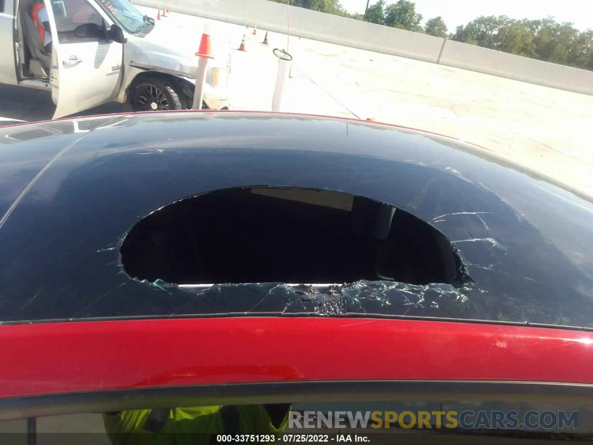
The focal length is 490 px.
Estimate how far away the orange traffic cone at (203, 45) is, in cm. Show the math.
Edge pixels: (203, 33), (204, 58)
Real span ≈ 27.8 cm
Span in the image = √((204 - 203)² + (58 - 33)²) = 25 px
Distance from the camera = focal length · real span / span in the image = 490 · 27.8 / 25 = 544.9 cm
